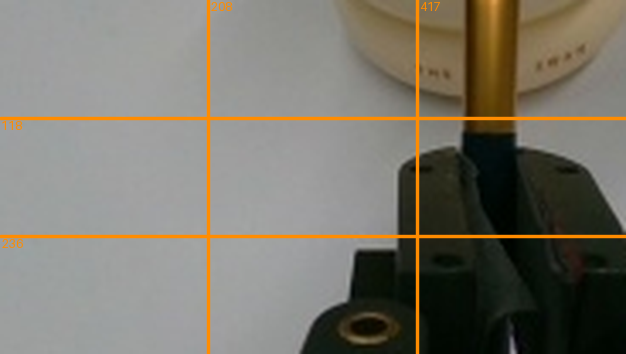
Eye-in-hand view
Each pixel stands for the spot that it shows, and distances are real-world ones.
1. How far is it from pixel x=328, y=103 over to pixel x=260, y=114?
Pixel x=328, y=103 and pixel x=260, y=114 are 24mm apart.
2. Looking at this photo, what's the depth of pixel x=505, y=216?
In this image, the depth of pixel x=505, y=216 is roughly 103mm.
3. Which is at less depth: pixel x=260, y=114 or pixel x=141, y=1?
Out of pixel x=260, y=114 and pixel x=141, y=1, closest to the camera is pixel x=260, y=114.
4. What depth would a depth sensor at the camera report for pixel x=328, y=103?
The depth of pixel x=328, y=103 is 257mm.
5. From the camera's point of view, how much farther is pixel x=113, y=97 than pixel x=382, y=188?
The range offset of pixel x=113, y=97 beyond pixel x=382, y=188 is 48mm.
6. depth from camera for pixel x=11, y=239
The camera sees pixel x=11, y=239 at a depth of 257mm.
